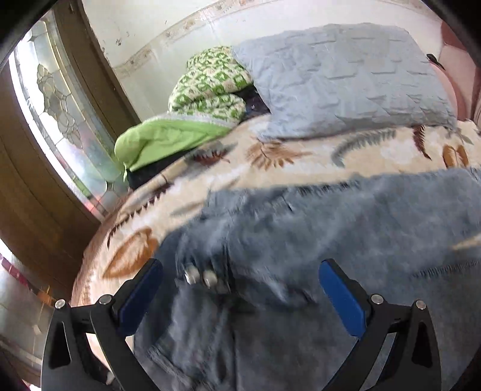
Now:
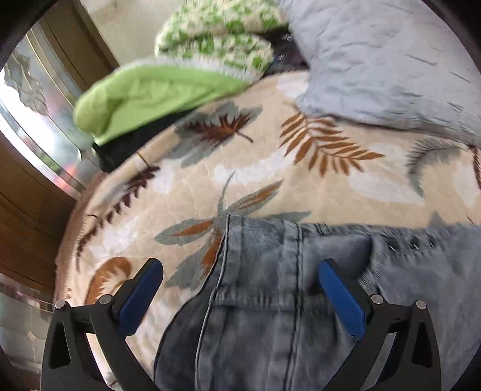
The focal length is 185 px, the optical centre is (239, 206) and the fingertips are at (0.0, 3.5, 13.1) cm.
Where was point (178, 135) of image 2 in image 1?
[186, 163]
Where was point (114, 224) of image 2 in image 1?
[141, 215]
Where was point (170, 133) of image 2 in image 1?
[181, 162]
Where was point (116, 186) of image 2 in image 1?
[144, 194]
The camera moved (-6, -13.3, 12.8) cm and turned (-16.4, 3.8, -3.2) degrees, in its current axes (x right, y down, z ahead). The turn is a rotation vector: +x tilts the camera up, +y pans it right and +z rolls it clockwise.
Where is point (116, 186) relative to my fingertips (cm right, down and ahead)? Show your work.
Same point in image 1: (144, 194)
Lens distortion: large, but it mostly cancels out here
With the camera's turn undone = (144, 194) rotated by (16.4, -3.8, 3.2) degrees = (123, 130)
Parallax in y = 130 - 186 = -56 px
Pixels from centre = 130 - 206 = -76 px
Depth = (focal length * move down - pixels from centre * move ahead) / parallax = (185 * (-13.3) - (-76) * 12.8) / (-56) = (-2460.5 - (-972.8)) / (-56) = -1487.7 / (-56) = 26.6 cm
Right of the camera: about -21.1 cm
Down from the camera: about -3.4 cm
From the fingertips = (right, down, depth) - fingertips = (-21.1, -3.4, 26.6) - (0.0, 3.5, 13.1) = (-21.1, -6.9, 13.5) cm
Is that point where the fingertips would close? no
